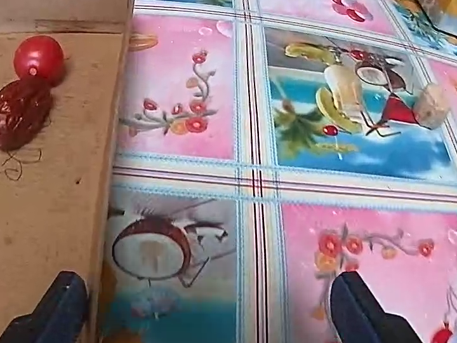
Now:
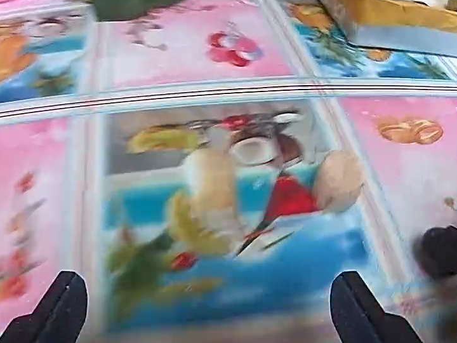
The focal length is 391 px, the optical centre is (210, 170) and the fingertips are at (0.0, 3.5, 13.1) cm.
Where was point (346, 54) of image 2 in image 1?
[431, 33]
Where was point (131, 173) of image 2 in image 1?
[285, 68]
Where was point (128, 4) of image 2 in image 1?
out of view
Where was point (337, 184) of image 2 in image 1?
[436, 104]
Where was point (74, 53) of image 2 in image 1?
out of view
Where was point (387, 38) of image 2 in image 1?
out of view
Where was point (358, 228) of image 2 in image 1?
[443, 142]
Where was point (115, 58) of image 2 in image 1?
out of view
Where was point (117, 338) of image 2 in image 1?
[283, 170]
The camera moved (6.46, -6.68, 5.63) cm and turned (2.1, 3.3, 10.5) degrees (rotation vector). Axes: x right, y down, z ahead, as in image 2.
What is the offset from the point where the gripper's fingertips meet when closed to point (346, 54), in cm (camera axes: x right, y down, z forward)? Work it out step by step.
Same point in image 1: (431, 33)
Lens distortion: too large to triangulate
Depth by eye ≈ 28.0 cm
Right of the camera ≈ 10.5 cm
Down from the camera ≈ -9.0 cm
From the fingertips = (right, down, depth) - fingertips = (10.5, -9.0, 28.0) - (0.0, 3.5, 13.1) = (10.5, -12.5, 14.9) cm
Is that point where the fingertips would close? no
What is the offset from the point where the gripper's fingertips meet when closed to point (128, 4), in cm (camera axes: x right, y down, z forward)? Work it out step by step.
Same point in image 1: out of view, so can't triangulate
Depth by eye ≈ 29.3 cm
Right of the camera ≈ -6.7 cm
Down from the camera ≈ -13.5 cm
From the fingertips = (right, down, depth) - fingertips = (-6.7, -13.5, 29.3) - (0.0, 3.5, 13.1) = (-6.7, -17.0, 16.2) cm
Is that point where the fingertips would close? no
